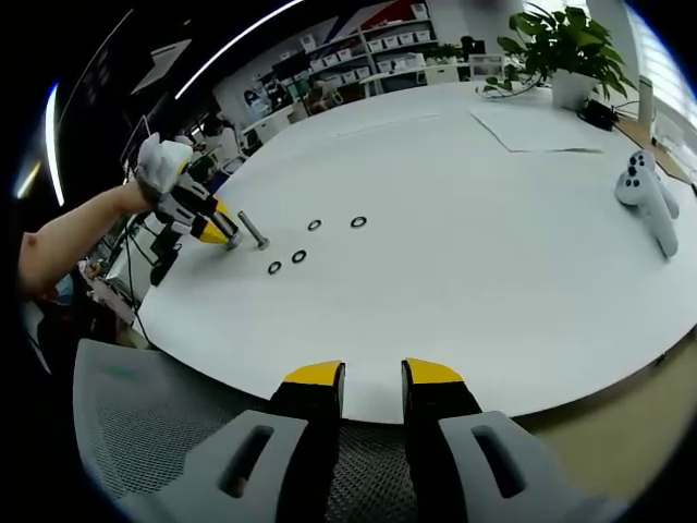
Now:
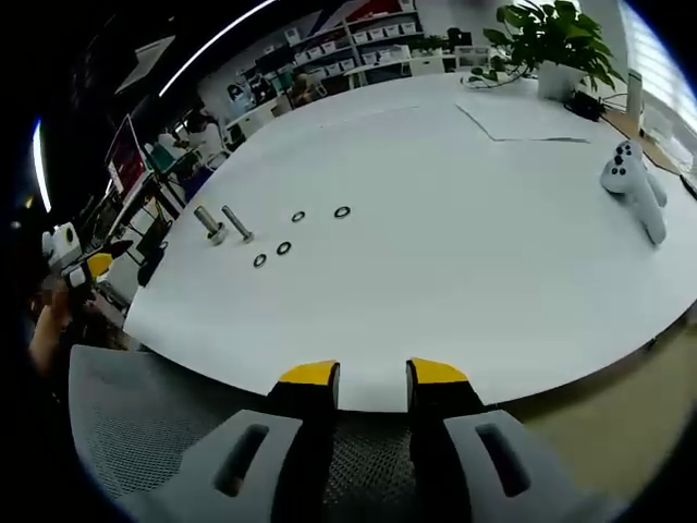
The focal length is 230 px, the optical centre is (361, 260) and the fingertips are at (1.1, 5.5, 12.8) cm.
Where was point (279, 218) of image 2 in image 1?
[295, 226]
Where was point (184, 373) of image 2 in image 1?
[193, 374]
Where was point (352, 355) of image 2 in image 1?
[360, 361]
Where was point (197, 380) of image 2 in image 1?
[205, 383]
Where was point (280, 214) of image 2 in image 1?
[296, 221]
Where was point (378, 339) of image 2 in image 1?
[387, 346]
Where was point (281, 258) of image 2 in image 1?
[296, 266]
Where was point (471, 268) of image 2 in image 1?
[483, 280]
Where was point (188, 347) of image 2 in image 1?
[198, 349]
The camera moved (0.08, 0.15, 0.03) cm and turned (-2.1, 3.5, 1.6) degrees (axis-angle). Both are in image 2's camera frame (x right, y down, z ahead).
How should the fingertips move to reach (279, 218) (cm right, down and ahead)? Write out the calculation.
Same point in image 1: (295, 226)
Lens distortion: small
Corrected for the turn = (295, 226) rotated by (2.1, -3.5, -1.6) degrees = (278, 219)
Disparity in x = 278 - 279 = -1 px, too small to triangulate
Estimated depth ≈ 29.9 cm
Right of the camera ≈ -11.3 cm
Down from the camera ≈ -5.8 cm
From the fingertips = (right, down, depth) - fingertips = (-11.3, -5.8, 29.9) - (1.1, 5.5, 12.8) = (-12.4, -11.3, 17.1) cm
Between the fingers? no
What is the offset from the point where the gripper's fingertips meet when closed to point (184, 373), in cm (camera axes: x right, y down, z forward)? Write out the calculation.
Same point in image 1: (193, 374)
Lens distortion: too large to triangulate
Estimated depth ≈ 18.7 cm
Right of the camera ≈ -21.1 cm
Down from the camera ≈ 13.4 cm
From the fingertips = (right, down, depth) - fingertips = (-21.1, 13.4, 18.7) - (1.1, 5.5, 12.8) = (-22.2, 7.9, 5.9) cm
Between the fingers? no
